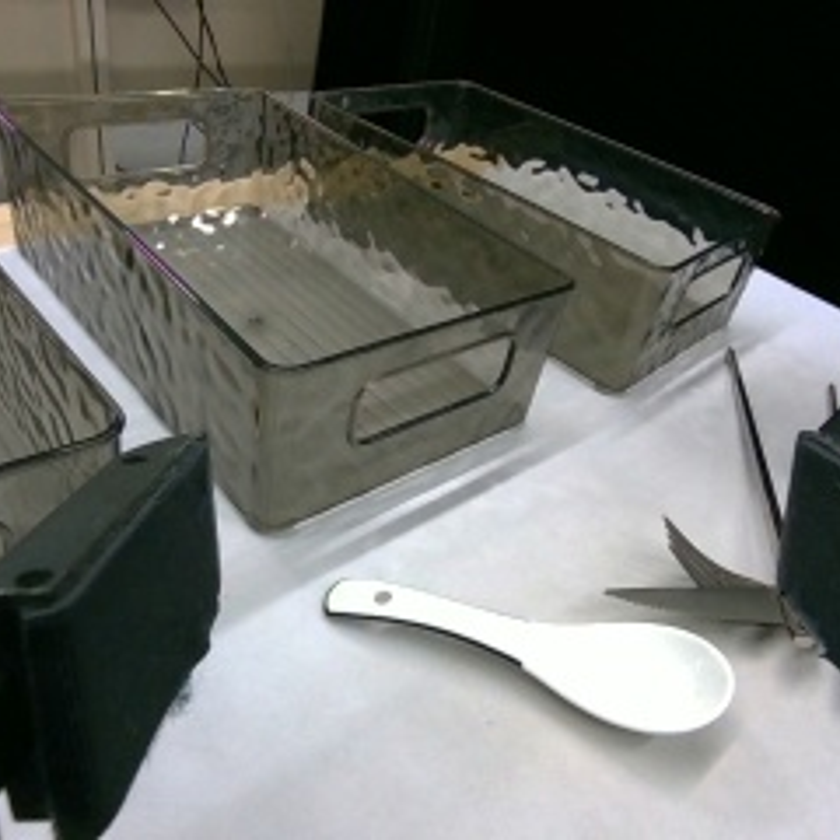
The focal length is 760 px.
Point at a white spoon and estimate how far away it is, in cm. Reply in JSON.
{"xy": [645, 673], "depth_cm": 25.4}
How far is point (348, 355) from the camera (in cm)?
25.0
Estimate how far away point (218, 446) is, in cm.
28.2
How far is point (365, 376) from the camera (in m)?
0.263
